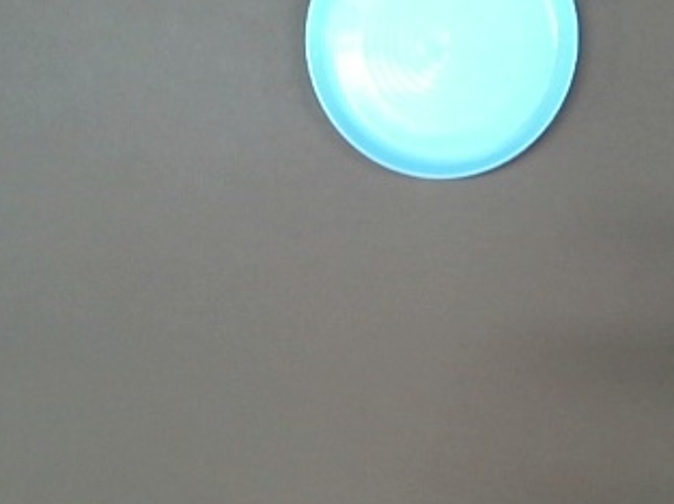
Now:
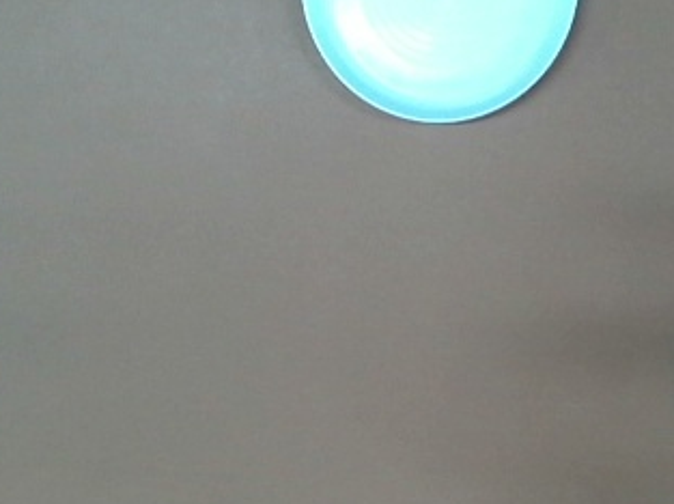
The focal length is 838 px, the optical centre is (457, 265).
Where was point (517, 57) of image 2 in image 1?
[517, 115]
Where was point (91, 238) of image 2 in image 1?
[94, 285]
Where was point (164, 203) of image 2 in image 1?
[167, 252]
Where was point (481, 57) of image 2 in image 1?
[482, 114]
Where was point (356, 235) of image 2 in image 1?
[356, 287]
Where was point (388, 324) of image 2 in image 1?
[387, 374]
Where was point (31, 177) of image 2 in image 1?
[36, 225]
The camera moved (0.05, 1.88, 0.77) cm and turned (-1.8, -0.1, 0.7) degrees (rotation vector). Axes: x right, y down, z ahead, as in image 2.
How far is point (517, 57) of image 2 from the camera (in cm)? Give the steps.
Match in image 1: (517, 115)
Lens distortion: small
With the camera's turn undone = (517, 115) rotated by (1.8, 0.1, -0.7) degrees = (517, 87)
Disparity in y = 87 − 57 = 30 px
Pixels from centre = 87 − 265 = -178 px
Depth = (focal length × move down − pixels from centre × move ahead) ÷ disparity = (838 × 1.88 − (-178) × 0.77) ÷ 30 = (1575.44 − (-137.06)) ÷ 30 = 1712.5 ÷ 30 = 57.1 cm
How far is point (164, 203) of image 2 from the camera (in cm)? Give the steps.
Match in image 1: (167, 252)
Lens distortion: small
With the camera's turn undone = (167, 252) rotated by (1.8, 0.1, -0.7) degrees = (168, 229)
Disparity in y = 229 − 203 = 26 px
Pixels from centre = 229 − 265 = -36 px
Depth = (focal length × move down − pixels from centre × move ahead) ÷ disparity = (838 × 1.88 − (-36) × 0.77) ÷ 26 = (1575.44 − (-27.72)) ÷ 26 = 1603.16 ÷ 26 = 61.7 cm
